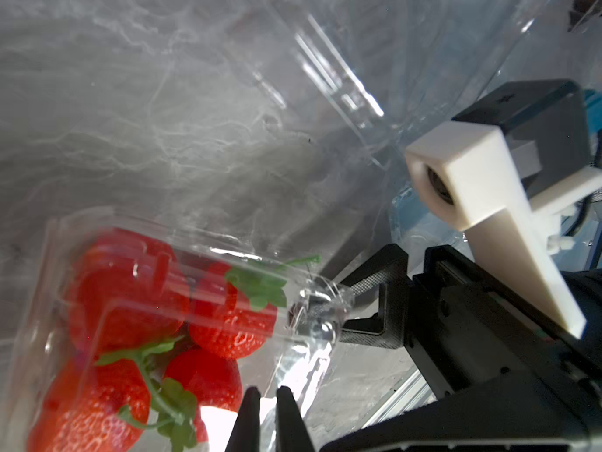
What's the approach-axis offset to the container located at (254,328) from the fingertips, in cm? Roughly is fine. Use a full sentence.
The forward distance from the fingertips along the gripper's axis to the container located at (254,328) is 3cm.

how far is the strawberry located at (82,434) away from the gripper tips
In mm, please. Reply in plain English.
Straight-line range from the fingertips to the strawberry located at (82,434): 65mm.

